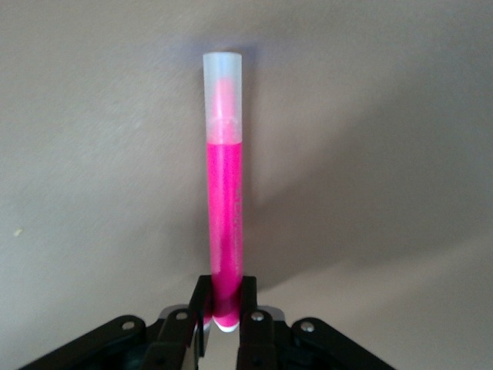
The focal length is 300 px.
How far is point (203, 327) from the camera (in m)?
0.129
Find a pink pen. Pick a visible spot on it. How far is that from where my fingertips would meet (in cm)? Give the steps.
Where the fingertips would meet: at (228, 294), depth ≈ 16.4 cm
Pink pen: at (221, 65), depth ≈ 11.2 cm
Ahead = object depth - fingertip depth = 11.2 - 16.4 = -5.2 cm
Right of the fingertips ≈ 0.1 cm
Down from the fingertips ≈ -10.5 cm
Straight-line distance = sqrt(ahead^2 + right^2 + down^2) = sqrt((-5.2)^2 + 0.1^2 + (-10.5)^2) = 11.7 cm
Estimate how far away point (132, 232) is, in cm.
16.0
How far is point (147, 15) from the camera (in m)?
0.123
